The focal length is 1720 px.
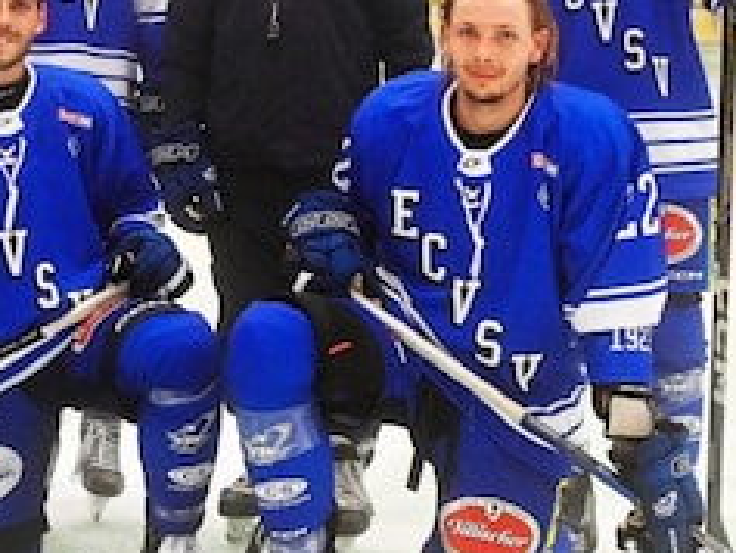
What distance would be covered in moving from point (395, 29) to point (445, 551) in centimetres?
88

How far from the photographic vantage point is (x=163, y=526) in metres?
2.41

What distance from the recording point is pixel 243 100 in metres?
2.72

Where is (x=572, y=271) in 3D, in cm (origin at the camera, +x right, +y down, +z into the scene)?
(26, -1, 230)

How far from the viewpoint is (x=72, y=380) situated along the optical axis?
96.3 inches

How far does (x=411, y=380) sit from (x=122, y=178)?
0.51 meters

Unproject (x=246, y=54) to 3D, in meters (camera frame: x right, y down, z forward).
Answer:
(-0.19, -0.35, 2.71)

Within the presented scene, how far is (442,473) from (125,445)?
1234 millimetres

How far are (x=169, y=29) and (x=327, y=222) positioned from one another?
674 millimetres

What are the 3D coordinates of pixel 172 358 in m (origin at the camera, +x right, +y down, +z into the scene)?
(-0.26, 0.11, 2.33)

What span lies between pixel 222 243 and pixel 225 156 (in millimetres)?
163

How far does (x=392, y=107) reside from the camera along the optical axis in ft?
7.72

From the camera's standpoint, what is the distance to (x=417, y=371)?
93.4 inches

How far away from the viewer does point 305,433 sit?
2213 mm

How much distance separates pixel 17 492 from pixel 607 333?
0.87m

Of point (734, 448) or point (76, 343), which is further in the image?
point (734, 448)

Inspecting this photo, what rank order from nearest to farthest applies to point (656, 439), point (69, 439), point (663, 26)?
point (656, 439), point (663, 26), point (69, 439)

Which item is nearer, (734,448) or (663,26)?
(663,26)

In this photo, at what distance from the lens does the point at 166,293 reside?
2411mm

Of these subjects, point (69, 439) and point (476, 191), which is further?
point (69, 439)

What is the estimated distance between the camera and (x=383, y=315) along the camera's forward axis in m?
2.28

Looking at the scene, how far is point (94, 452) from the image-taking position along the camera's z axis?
3016 millimetres

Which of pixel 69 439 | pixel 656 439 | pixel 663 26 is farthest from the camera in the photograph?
pixel 69 439
